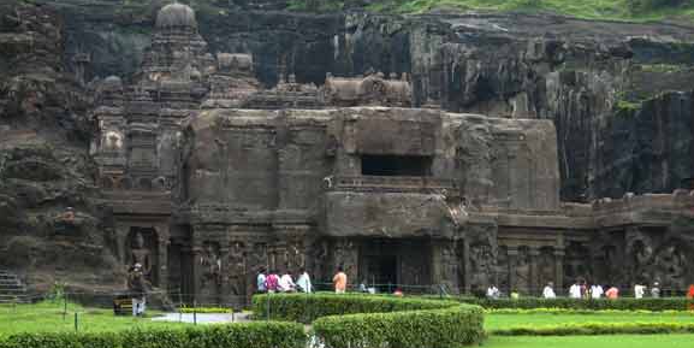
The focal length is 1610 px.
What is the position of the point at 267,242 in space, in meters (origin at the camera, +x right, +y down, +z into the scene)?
(-3.23, 2.79, 65.42)

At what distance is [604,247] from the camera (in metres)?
69.3

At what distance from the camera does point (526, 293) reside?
67626 millimetres

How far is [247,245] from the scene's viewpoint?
6517 centimetres

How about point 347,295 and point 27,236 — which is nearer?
point 347,295

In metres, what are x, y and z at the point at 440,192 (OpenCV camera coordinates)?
(3.80, 0.73, 65.13)

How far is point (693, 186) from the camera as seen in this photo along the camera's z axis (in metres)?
75.7

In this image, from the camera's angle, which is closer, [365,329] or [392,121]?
[365,329]

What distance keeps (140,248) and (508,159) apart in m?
16.8

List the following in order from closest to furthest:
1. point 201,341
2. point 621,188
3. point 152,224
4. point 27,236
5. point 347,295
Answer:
point 201,341, point 347,295, point 27,236, point 152,224, point 621,188

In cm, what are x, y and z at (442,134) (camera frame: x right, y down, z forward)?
(396, -166, 6707)

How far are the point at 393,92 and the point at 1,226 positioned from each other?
24.6 metres

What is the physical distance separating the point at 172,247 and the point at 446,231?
37.6 feet

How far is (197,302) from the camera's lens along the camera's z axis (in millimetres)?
62882

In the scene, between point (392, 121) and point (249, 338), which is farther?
point (392, 121)

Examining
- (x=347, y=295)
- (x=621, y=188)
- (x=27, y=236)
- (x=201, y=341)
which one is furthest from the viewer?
(x=621, y=188)

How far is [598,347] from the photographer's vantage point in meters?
34.2

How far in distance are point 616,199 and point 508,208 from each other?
25.7 ft

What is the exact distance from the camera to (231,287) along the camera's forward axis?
64480mm

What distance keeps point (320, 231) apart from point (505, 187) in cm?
989

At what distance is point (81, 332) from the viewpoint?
1051 inches

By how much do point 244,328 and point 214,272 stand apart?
1395 inches

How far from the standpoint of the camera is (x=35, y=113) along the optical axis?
2125 inches
